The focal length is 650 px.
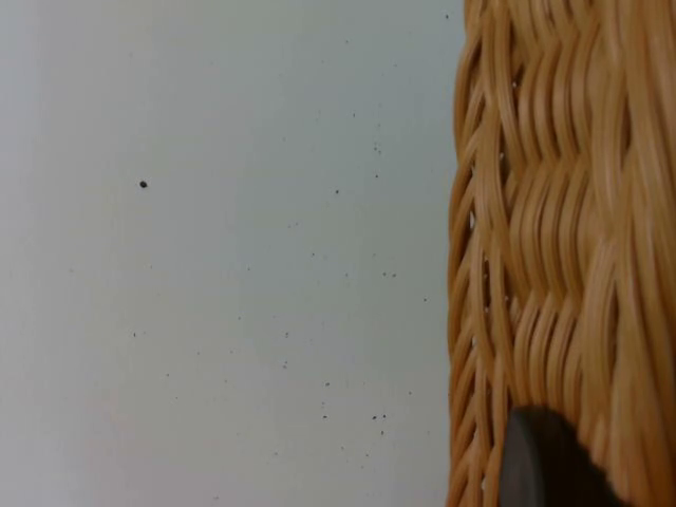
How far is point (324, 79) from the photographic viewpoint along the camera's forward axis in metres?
0.26

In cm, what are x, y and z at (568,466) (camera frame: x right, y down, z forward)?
(3.2, 2.9, 9.3)

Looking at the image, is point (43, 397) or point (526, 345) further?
point (43, 397)

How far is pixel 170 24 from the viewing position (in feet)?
0.77

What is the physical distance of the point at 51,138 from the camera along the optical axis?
0.22 metres

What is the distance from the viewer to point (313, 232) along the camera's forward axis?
0.825 feet

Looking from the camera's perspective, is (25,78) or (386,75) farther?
(386,75)

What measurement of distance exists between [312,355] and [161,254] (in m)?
0.07

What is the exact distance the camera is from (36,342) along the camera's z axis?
0.21 m

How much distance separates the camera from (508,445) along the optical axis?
4.14 inches

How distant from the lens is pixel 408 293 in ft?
0.87

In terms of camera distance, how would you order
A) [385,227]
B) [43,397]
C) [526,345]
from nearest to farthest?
1. [526,345]
2. [43,397]
3. [385,227]

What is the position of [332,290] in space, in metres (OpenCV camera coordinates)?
(-0.004, 0.010, 0.253)

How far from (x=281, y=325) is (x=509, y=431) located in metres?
0.15

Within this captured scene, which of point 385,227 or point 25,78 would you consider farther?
point 385,227

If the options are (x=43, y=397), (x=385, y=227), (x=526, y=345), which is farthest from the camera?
(x=385, y=227)

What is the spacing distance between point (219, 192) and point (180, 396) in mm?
74

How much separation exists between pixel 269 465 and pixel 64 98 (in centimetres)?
14.6

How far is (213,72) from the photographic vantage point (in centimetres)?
24.0

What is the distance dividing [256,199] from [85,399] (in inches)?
3.59

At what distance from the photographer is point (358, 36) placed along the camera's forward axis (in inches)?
10.44

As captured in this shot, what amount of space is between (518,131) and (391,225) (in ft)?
0.53

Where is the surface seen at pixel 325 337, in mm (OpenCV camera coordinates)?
(-6, 28, 251)
